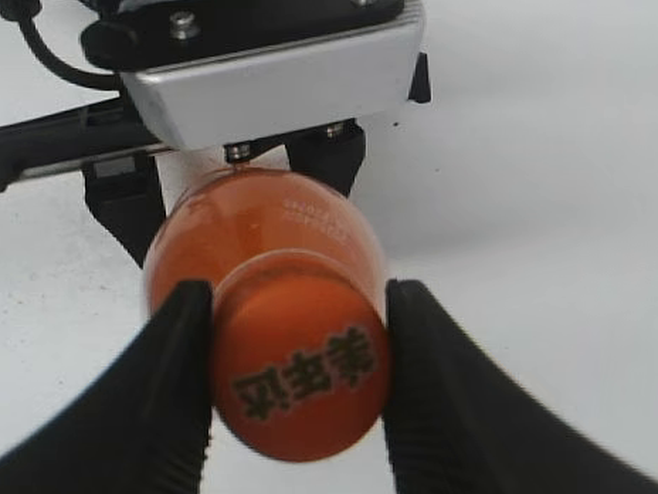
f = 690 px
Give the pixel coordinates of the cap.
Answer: x=299, y=369
